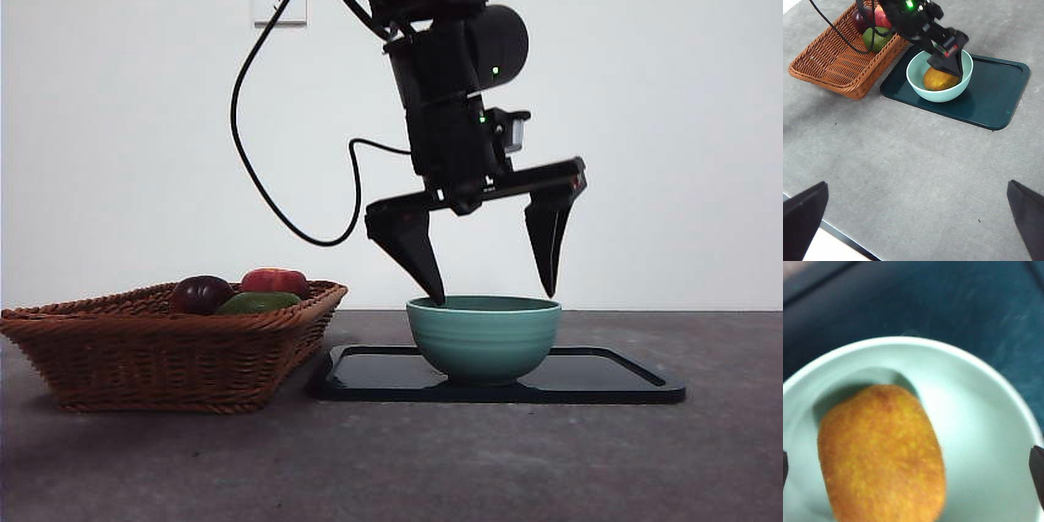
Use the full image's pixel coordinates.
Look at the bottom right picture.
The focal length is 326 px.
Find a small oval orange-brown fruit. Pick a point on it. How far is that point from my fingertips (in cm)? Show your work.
Where the fingertips would meet: pixel (912, 457), depth ≈ 12.3 cm
Small oval orange-brown fruit: pixel (882, 464), depth ≈ 13.4 cm
Forward = object depth - fingertip depth = 13.4 - 12.3 = 1.1 cm
Right of the fingertips ≈ -1.3 cm
Down from the fingertips ≈ 0.6 cm
Total distance = √(forward² + right² + down²) = √(1.1² + (-1.3)² + 0.6²) = 1.8 cm
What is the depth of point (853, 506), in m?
0.134
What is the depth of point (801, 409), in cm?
16.2
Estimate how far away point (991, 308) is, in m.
0.188
